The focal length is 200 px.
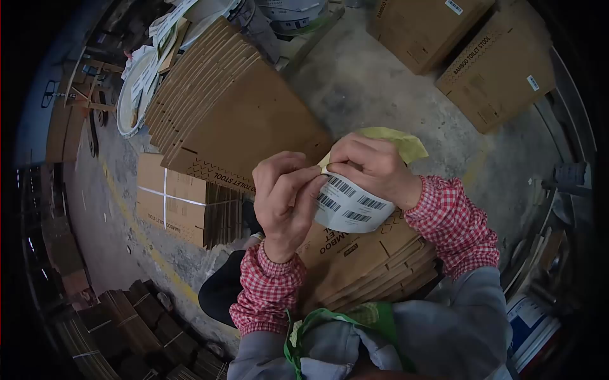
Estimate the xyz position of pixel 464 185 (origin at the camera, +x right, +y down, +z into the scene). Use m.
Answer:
(0.669, -0.046, 0.650)

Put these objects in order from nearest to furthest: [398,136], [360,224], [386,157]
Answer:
[386,157], [360,224], [398,136]

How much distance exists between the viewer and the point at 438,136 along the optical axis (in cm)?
65.7

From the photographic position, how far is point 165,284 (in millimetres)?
1024

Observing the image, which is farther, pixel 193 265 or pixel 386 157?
pixel 193 265

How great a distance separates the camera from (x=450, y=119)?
0.632 meters

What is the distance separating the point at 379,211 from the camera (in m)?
0.270

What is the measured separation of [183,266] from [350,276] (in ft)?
3.616

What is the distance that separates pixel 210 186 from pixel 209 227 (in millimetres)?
157

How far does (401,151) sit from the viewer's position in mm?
382

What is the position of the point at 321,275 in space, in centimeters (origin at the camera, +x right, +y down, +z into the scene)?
(2.4, 16.6, 38.4)

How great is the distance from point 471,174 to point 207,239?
112.6 centimetres

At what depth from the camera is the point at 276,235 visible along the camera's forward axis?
0.693 ft

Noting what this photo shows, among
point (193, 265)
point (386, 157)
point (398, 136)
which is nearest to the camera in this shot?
point (386, 157)

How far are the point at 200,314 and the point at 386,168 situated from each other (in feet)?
4.693

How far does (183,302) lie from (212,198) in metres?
1.000

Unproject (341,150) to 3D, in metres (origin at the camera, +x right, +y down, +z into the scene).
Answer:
(0.034, -0.048, 0.205)

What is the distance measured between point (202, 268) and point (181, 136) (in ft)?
2.800

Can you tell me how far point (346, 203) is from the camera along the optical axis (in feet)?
0.797

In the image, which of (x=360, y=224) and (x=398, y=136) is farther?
(x=398, y=136)

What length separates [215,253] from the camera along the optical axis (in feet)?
2.926

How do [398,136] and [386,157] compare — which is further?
[398,136]

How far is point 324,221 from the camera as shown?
266 mm
